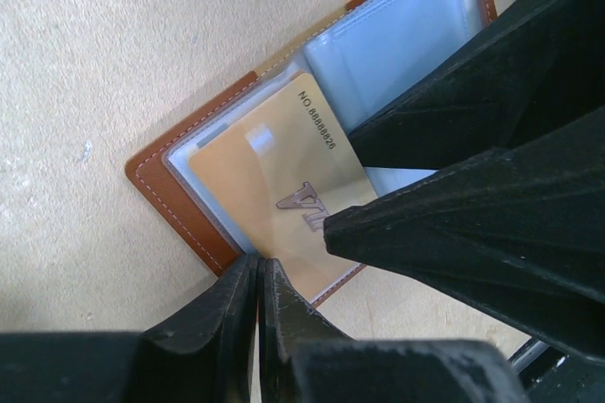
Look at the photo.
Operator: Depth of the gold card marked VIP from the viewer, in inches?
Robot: About 5.4 inches.
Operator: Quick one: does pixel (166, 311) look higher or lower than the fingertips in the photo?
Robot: Lower.
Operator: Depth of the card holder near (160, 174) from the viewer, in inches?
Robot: About 5.2 inches.
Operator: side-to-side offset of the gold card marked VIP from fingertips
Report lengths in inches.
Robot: 0.3 inches to the right.
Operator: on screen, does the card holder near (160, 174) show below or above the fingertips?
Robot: Above.
